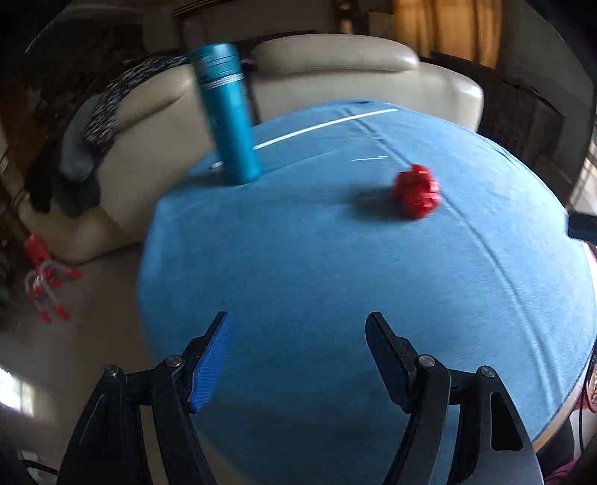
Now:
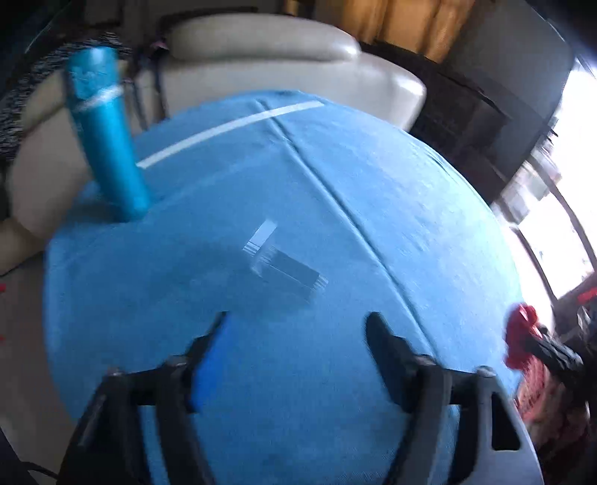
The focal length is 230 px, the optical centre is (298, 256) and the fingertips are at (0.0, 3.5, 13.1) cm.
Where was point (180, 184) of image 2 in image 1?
[284, 162]
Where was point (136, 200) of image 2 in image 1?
[250, 167]
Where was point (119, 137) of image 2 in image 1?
[240, 113]
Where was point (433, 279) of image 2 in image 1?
[506, 237]
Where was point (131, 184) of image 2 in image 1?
[247, 153]
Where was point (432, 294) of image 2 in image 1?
[507, 247]
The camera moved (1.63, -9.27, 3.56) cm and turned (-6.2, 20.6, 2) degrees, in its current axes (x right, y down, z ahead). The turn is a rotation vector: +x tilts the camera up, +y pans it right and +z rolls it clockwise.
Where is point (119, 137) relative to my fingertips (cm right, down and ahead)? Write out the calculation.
Same point in image 1: (240, 113)
Lens distortion: noticeable, but triangulation still works here
Corrected for the turn = (240, 113) rotated by (6.2, -20.6, -2) degrees = (120, 47)
Shift in y = 47 - 137 = -90 px
Pixels from centre = 47 - 256 = -209 px
Depth = (focal length × move down - pixels from centre × move ahead) / shift = (230 × (-9.27) - (-209) × 3.56) / (-90) = (-2132.1 - (-744.04)) / (-90) = -1388.06 / (-90) = 15.4 cm
Right of the camera ≈ -17.9 cm
Down from the camera ≈ -12.0 cm
From the fingertips = (right, down, depth) - fingertips = (-17.9, -12.0, 15.4) - (0.0, 3.5, 13.1) = (-17.9, -15.5, 2.3) cm
If I closed now, would that point be between the fingertips? no
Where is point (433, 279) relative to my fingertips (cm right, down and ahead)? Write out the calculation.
Same point in image 1: (506, 237)
Lens distortion: too large to triangulate
Estimated depth ≈ 25.9 cm
Right of the camera ≈ 17.4 cm
Down from the camera ≈ 3.0 cm
From the fingertips = (right, down, depth) - fingertips = (17.4, 3.0, 25.9) - (0.0, 3.5, 13.1) = (17.4, -0.5, 12.8) cm
If I closed now, would that point be between the fingertips? no
